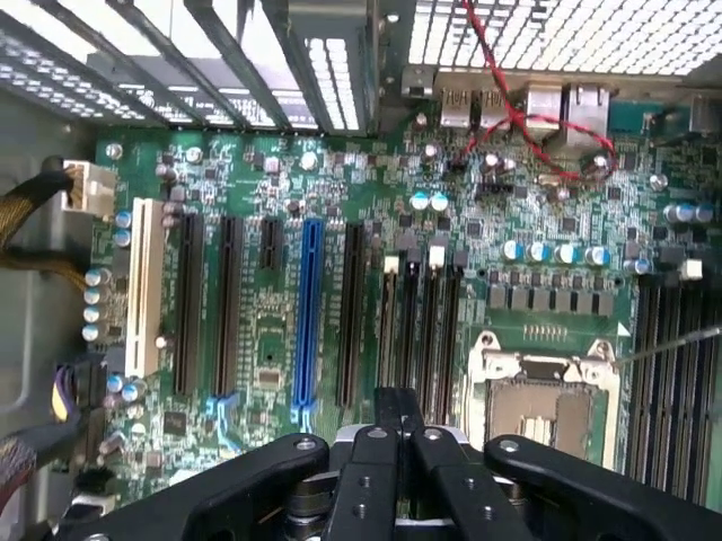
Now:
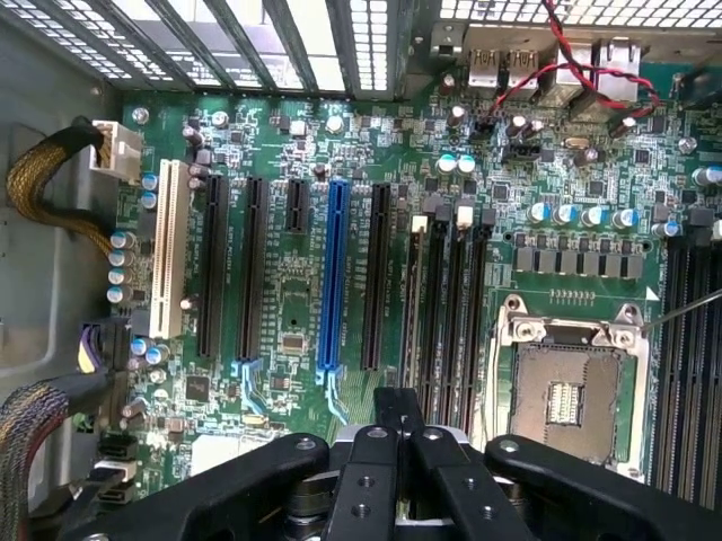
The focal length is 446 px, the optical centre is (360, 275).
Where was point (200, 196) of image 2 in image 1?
[175, 232]
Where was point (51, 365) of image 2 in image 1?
[25, 408]
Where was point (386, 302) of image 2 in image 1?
[361, 338]
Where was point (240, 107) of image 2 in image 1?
[214, 143]
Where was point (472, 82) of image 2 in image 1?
[444, 122]
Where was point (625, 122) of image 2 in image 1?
[596, 161]
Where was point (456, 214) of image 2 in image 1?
[428, 253]
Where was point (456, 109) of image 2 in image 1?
[428, 148]
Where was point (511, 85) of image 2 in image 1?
[483, 124]
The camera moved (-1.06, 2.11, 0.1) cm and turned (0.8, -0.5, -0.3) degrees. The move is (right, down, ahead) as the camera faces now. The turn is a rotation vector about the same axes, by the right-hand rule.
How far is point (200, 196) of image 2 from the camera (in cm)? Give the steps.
Same point in image 1: (175, 232)
Lens distortion: small
Corrected for the turn = (175, 232) rotated by (-0.8, 0.5, 0.3) degrees = (180, 237)
Parallax in y = 237 - 196 = 41 px
Pixels from centre = 237 - 275 = -38 px
Depth = (focal length × move down - pixels from centre × move ahead) / parallax = (446 × 2.11 - (-38) × 0.1) / 41 = (941.06 - (-3.8)) / 41 = 944.86 / 41 = 23.0 cm
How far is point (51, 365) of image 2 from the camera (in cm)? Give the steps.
Same point in image 1: (25, 408)
Lens distortion: small
Corrected for the turn = (25, 408) rotated by (-0.8, 0.5, 0.3) degrees = (29, 412)
Parallax in y = 412 - 365 = 47 px
Pixels from centre = 412 - 275 = 137 px
Depth = (focal length × move down - pixels from centre × move ahead) / parallax = (446 × 2.11 - 137 × 0.1) / 47 = (941.06 - 13.7) / 47 = 927.36 / 47 = 19.7 cm
